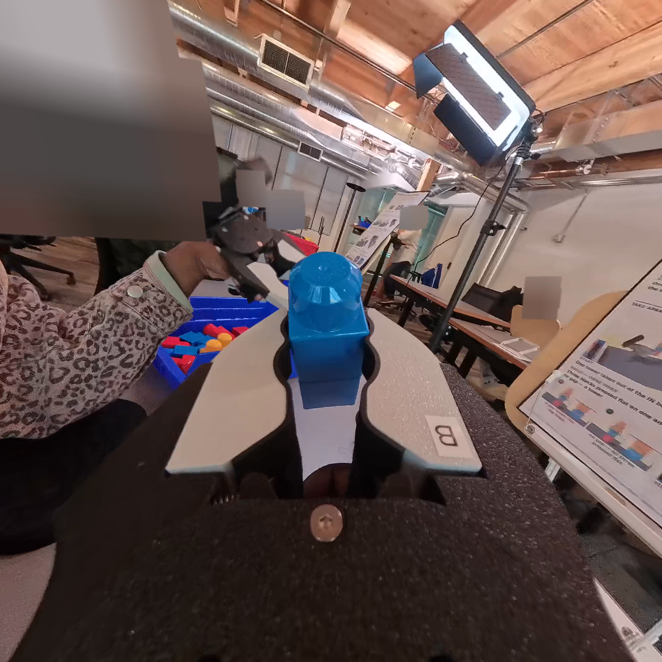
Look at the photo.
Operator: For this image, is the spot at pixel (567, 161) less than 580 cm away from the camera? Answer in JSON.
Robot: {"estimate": true}
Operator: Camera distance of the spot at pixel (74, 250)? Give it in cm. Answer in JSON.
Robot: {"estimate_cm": 276.4}
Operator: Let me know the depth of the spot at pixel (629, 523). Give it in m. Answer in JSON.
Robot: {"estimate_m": 0.276}
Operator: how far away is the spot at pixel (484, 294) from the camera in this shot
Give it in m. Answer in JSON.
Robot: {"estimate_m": 3.150}
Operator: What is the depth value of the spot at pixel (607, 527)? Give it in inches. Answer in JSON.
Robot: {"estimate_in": 62.6}
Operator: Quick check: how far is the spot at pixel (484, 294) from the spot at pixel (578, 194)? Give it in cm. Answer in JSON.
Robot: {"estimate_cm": 315.1}
